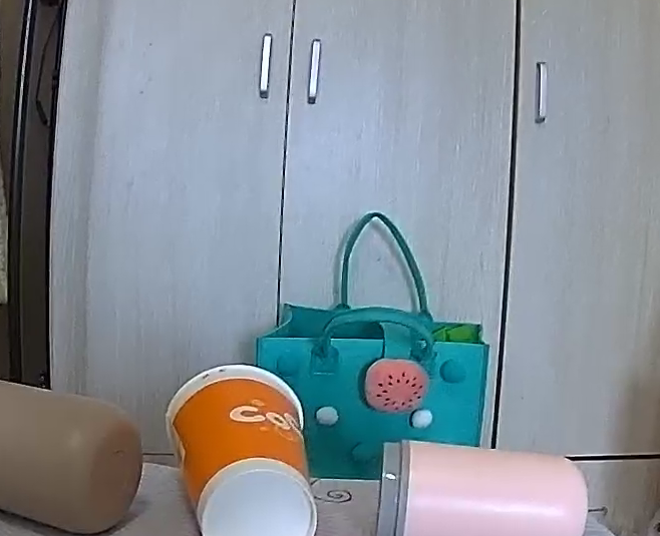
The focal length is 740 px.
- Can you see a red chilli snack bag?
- No.
- How far is it from the point at column 3, row 330 over to the teal bag near column 366, row 376? Tell me briefly.
- They're about 71.6 cm apart.
- Locate a grey wardrobe and estimate the distance from the camera (cm).
- column 386, row 95, 111.3 cm
- Camera distance of the orange paper cup? Tell me briefly.
- 35.0 cm, roughly.
- Find a tan cup. Give the pixel, then the depth in cm.
- column 44, row 455, 36.5 cm
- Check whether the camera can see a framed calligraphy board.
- No.
